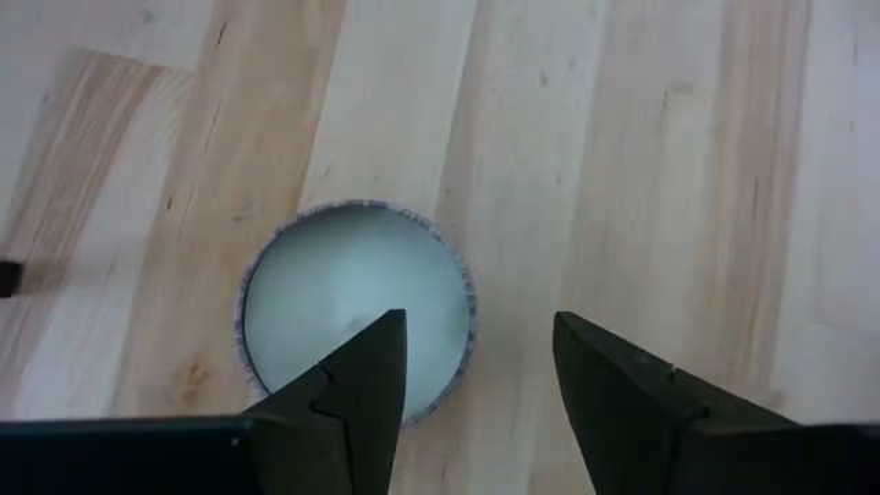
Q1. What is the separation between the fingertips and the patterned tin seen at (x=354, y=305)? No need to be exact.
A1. 0.03 m

